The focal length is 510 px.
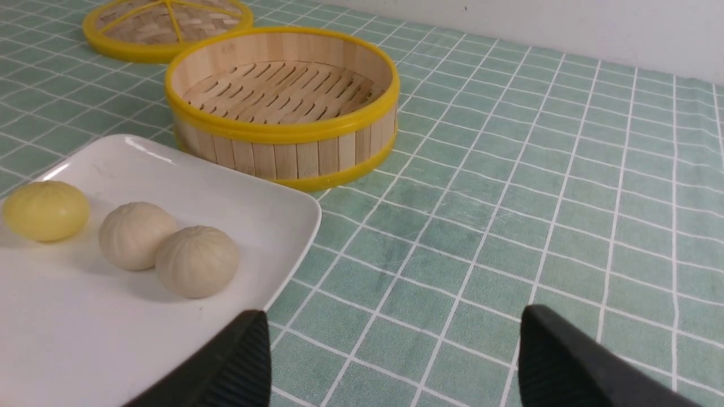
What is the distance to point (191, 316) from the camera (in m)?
0.344

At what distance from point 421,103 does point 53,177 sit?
0.380 m

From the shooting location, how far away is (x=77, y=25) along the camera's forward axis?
73.6 cm

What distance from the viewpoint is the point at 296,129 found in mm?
423

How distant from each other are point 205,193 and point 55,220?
0.369 feet

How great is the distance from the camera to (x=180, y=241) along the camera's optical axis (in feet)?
1.117

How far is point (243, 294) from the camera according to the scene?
0.359 meters

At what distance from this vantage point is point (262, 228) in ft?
1.348

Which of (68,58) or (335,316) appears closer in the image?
(335,316)

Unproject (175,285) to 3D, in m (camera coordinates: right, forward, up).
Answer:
(-0.129, 0.338, -0.048)

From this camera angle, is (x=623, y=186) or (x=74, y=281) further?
(x=623, y=186)

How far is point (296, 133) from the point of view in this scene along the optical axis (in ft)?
1.391

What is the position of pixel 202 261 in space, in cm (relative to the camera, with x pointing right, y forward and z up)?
(-11.1, 33.6, -3.2)

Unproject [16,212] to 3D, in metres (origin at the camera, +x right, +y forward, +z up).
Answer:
(-0.254, 0.366, 0.000)

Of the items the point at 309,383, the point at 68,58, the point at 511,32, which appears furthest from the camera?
the point at 511,32

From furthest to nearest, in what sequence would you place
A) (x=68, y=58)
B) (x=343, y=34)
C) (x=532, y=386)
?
1. (x=68, y=58)
2. (x=343, y=34)
3. (x=532, y=386)

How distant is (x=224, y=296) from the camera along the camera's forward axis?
0.356 m

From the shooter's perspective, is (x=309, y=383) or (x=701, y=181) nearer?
(x=309, y=383)

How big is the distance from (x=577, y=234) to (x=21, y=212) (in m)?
0.427

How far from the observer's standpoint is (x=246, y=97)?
541 mm

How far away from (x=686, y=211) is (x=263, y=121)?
40.0 centimetres

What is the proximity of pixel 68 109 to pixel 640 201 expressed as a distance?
58.6cm

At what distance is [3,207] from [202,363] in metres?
0.371
